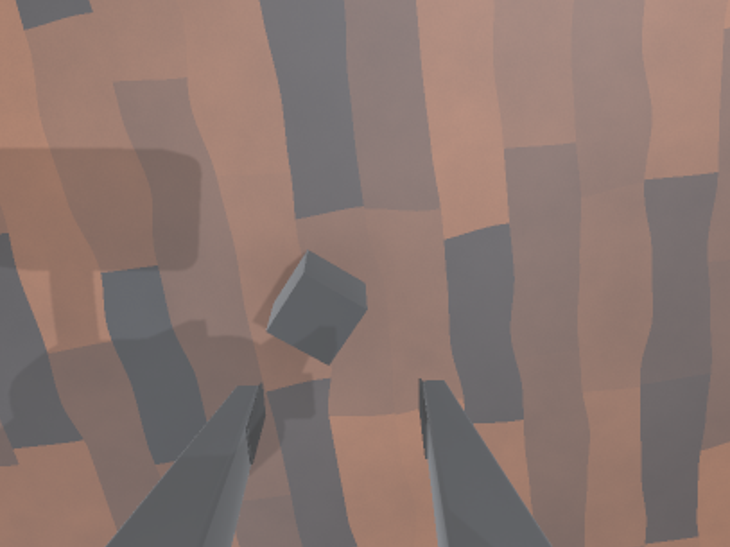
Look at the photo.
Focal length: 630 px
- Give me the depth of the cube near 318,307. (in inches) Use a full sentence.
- The distance from the camera to the cube near 318,307 comes out to 9.6 inches.
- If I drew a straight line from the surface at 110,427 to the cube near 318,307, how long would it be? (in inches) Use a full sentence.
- The distance separating the surface at 110,427 and the cube near 318,307 is roughly 4.9 inches.
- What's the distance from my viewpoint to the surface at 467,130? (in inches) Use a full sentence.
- Relative to the camera, the surface at 467,130 sits at a depth of 9.9 inches.
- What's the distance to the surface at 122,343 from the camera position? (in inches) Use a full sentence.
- The depth of the surface at 122,343 is 11.0 inches.
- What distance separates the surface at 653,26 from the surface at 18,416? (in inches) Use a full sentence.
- The distance separating the surface at 653,26 and the surface at 18,416 is roughly 12.5 inches.
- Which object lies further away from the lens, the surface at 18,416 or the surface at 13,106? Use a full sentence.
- Of the surface at 18,416 and the surface at 13,106, the one sitting further away is the surface at 18,416.
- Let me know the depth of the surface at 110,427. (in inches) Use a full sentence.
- The distance from the camera to the surface at 110,427 is 11.6 inches.
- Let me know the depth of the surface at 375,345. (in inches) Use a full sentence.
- The camera depth at the surface at 375,345 is 11.2 inches.
